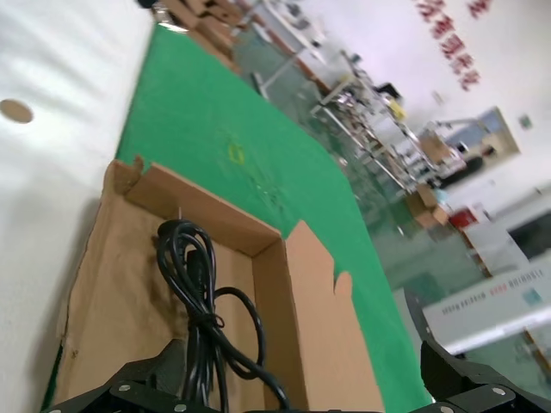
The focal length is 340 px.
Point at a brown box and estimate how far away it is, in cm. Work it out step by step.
Pixel: (422, 202)
Edge pixels: (416, 193), (436, 225)
Size in the image = sqrt((436 - 416)**2 + (225 - 193)**2) = 38 px
Real size ~ 58.1 cm
Distance = focal length * real size / size in the image = 340 * 58.1 / 38 = 519.8 cm
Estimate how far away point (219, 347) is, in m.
0.28
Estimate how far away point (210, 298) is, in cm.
29.3
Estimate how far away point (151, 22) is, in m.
0.61
